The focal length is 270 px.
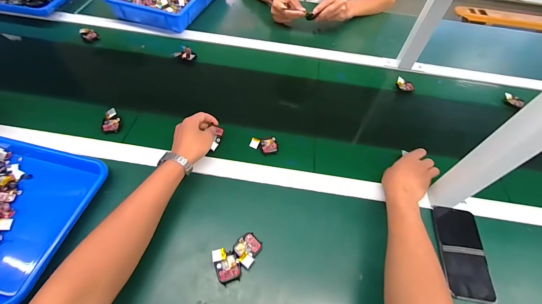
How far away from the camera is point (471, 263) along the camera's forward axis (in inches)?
18.00

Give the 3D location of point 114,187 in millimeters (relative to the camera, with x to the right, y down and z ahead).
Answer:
(-297, 67, 506)

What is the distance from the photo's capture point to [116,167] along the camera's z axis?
0.510 metres

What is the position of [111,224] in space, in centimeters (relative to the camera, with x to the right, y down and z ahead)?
(-22.0, 10.1, 36.7)

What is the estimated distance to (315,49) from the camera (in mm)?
806

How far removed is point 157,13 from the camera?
0.752 m

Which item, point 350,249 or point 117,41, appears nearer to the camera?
point 350,249

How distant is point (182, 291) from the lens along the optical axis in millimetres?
406

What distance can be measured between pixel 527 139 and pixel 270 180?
1.276 ft

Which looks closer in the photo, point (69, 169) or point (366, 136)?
point (69, 169)

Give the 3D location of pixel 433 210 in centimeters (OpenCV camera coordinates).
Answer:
(30.8, 11.1, 50.7)

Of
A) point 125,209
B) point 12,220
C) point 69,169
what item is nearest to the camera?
point 125,209

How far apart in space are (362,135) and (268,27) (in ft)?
1.651

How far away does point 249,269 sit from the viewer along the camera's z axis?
43.8 centimetres

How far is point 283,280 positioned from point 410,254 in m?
0.196

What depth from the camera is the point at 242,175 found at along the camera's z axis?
534 mm

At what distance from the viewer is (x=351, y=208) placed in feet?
1.645

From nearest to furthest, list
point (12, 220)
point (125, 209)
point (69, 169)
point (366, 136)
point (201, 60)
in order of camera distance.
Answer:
point (125, 209)
point (12, 220)
point (69, 169)
point (201, 60)
point (366, 136)

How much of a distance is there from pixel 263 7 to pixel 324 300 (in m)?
0.915

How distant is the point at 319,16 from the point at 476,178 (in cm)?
60.1

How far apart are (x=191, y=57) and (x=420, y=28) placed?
1.942 ft

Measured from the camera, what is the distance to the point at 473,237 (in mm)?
486

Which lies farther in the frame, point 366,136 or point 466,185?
point 366,136
